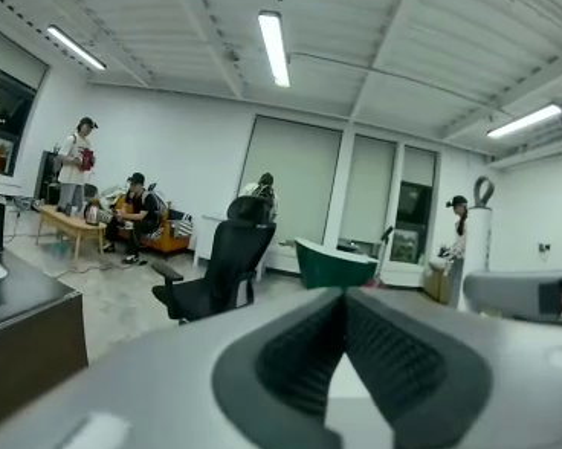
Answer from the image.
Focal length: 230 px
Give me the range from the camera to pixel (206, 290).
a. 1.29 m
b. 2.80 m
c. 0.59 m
a
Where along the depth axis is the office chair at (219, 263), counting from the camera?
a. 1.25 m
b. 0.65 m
a
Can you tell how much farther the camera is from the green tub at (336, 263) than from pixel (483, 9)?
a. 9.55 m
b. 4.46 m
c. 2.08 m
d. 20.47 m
c
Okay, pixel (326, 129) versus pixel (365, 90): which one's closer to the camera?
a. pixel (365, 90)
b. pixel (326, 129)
a
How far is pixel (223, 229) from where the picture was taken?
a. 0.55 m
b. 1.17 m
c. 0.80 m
b
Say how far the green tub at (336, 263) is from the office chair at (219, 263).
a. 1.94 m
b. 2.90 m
a
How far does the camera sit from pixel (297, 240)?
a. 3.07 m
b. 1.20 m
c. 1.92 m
a
